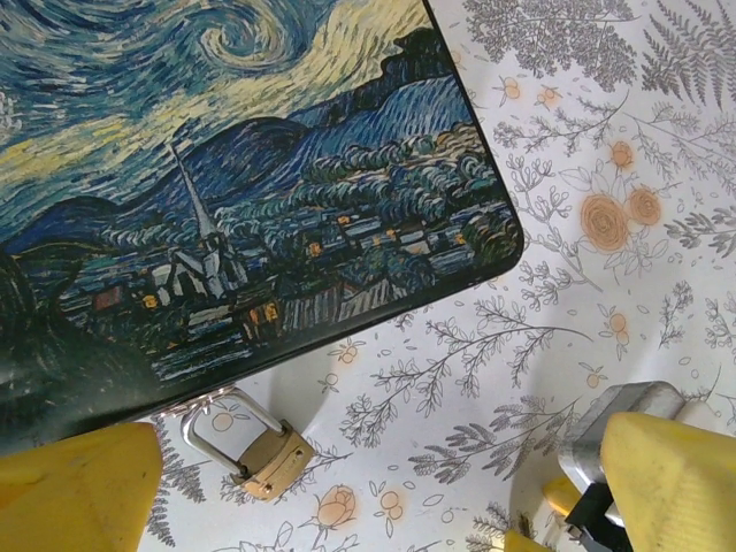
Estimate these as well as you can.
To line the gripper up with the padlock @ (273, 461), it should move 4.1 centimeters to the left and 7.1 centimeters down.
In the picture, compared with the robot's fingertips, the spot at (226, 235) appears higher.
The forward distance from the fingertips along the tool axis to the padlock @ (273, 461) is 5.8 centimeters.
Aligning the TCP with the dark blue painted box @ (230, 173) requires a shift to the left.
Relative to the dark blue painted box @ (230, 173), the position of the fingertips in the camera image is lower.
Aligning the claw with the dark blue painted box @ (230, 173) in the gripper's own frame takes 4.4 centimeters to the left and 4.2 centimeters up.
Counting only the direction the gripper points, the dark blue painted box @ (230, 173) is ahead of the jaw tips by 6.3 centimeters.
